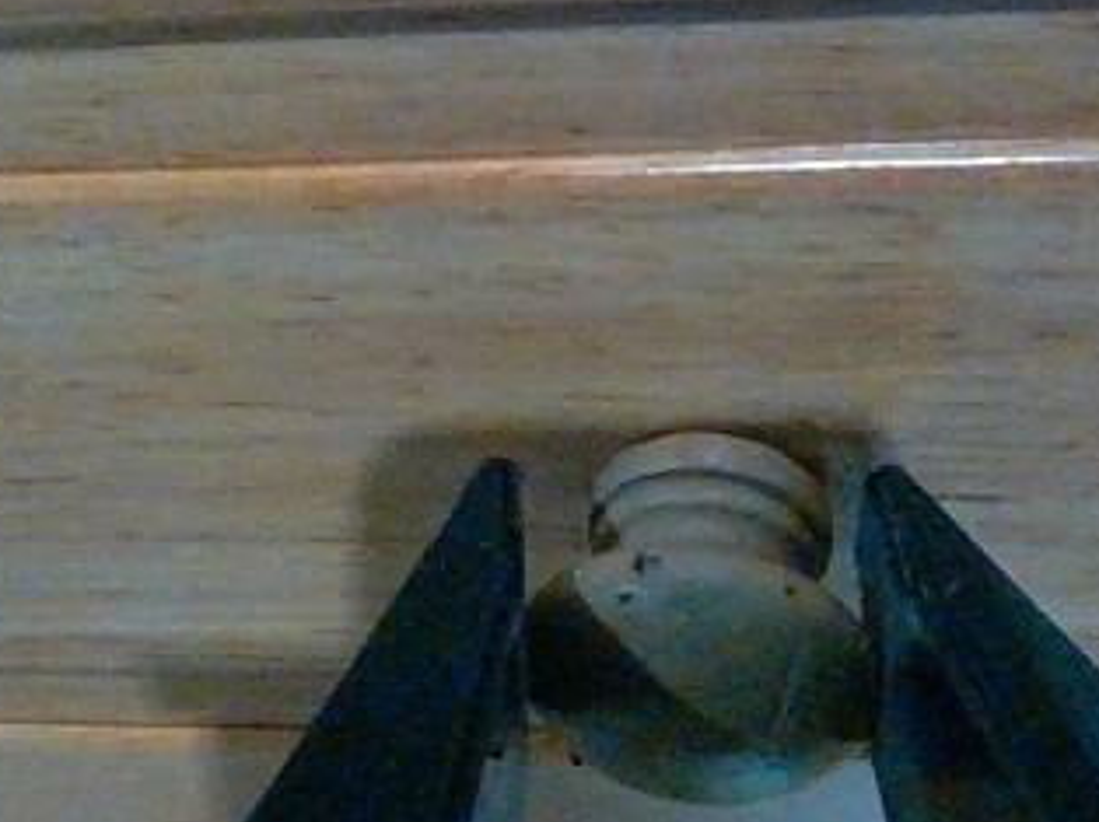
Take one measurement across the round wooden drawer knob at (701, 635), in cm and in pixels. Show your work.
Real size ~ 2.4 cm
Endpoints: (701, 431), (701, 802)
Size in the image = 802 - 431 = 371 px
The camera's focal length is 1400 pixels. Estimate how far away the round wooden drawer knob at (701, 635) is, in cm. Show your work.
Distance = focal length * real size / size in the image = 1400 * 2.4 / 371 = 9.1 cm
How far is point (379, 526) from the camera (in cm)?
11.1
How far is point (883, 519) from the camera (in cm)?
9.0
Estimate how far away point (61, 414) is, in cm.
10.3
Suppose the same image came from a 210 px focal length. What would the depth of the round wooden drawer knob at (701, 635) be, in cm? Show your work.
Distance = focal length * real size / size in the image = 210 * 2.4 / 371 = 1.4 cm
